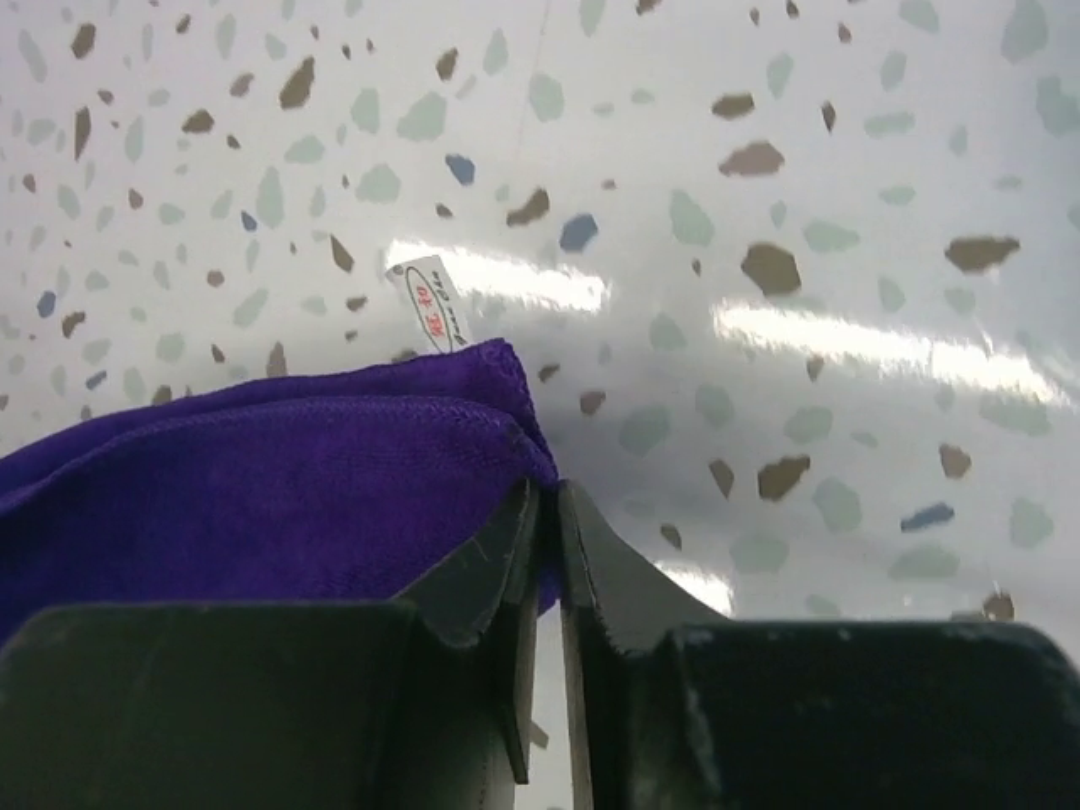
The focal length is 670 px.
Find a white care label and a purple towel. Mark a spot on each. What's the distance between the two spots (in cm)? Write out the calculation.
White care label: at (422, 279), depth ≈ 27.0 cm
Purple towel: at (291, 488), depth ≈ 20.6 cm
Difference in the image plane ≈ 8.3 cm
Depth difference = 27.0 - 20.6 = 6.4 cm
Total distance = sqrt(difference in the image plane^2 + depth difference^2) = sqrt(8.3^2 + 6.4^2) = 10.5 cm
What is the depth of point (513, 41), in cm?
25.4
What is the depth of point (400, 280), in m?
0.27
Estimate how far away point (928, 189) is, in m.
0.21
